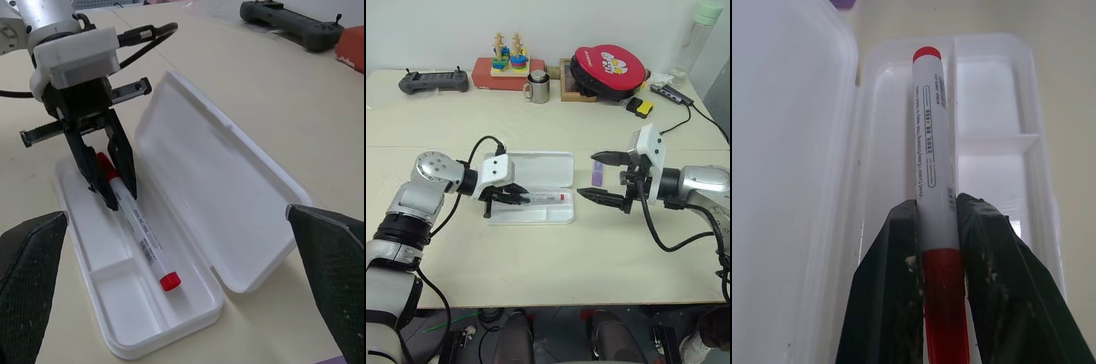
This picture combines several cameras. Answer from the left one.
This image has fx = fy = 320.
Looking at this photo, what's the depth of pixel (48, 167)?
From the viewpoint of this photo, pixel (48, 167) is 319 millimetres away.
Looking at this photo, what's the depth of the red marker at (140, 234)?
From the viewpoint of this photo, the red marker at (140, 234) is 256 millimetres away.
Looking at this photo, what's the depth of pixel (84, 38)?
From the viewpoint of this photo, pixel (84, 38) is 200 millimetres away.
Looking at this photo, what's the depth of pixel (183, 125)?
From the viewpoint of this photo, pixel (183, 125) is 278 millimetres away.
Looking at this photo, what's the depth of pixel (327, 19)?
From the viewpoint of this photo, pixel (327, 19) is 698 millimetres away.
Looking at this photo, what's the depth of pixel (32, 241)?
From the viewpoint of this photo, pixel (32, 241) is 72 millimetres away.
